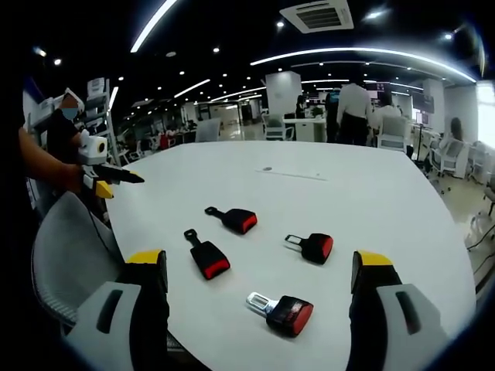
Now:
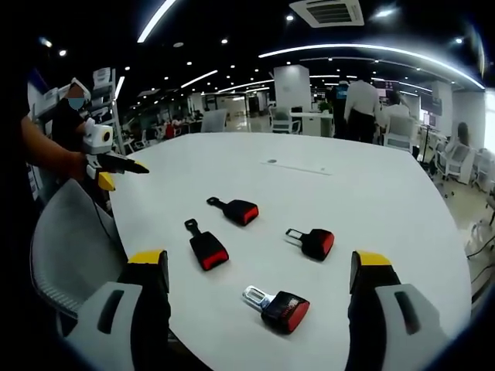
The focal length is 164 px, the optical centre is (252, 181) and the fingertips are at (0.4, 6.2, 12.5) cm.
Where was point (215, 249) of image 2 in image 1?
[216, 258]
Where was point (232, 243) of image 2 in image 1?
[232, 251]
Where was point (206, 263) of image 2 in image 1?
[208, 272]
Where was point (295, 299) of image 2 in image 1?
[298, 302]
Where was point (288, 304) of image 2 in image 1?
[292, 307]
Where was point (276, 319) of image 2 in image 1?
[281, 323]
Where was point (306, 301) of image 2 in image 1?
[310, 303]
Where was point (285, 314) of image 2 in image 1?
[290, 317]
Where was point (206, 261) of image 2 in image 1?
[208, 270]
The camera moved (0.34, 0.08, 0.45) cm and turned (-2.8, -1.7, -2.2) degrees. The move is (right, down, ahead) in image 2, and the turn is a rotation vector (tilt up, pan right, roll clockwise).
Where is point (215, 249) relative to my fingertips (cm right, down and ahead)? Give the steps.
In image 1: (216, 258)
Lens distortion: small
Corrected for the turn = (216, 258) rotated by (2.8, 1.7, 2.2) degrees = (219, 247)
Disparity in x = 219 − 215 = 4 px, too small to triangulate
Estimated depth ≈ 24.9 cm
Right of the camera ≈ -6.1 cm
Down from the camera ≈ 11.2 cm
Offset = (right, down, depth) − fingertips = (-6.1, 11.2, 24.9) − (0.4, 6.2, 12.5) = (-6.5, 5.0, 12.4) cm
Between the fingers? no
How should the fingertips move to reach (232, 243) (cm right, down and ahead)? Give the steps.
In image 1: (232, 251)
Lens distortion: small
Corrected for the turn = (232, 251) rotated by (2.8, 1.7, 2.2) degrees = (235, 241)
Disparity in x = 235 − 232 = 3 px, too small to triangulate
Estimated depth ≈ 29.3 cm
Right of the camera ≈ -3.8 cm
Down from the camera ≈ 11.6 cm
Offset = (right, down, depth) − fingertips = (-3.8, 11.6, 29.3) − (0.4, 6.2, 12.5) = (-4.2, 5.4, 16.8) cm
Between the fingers? no
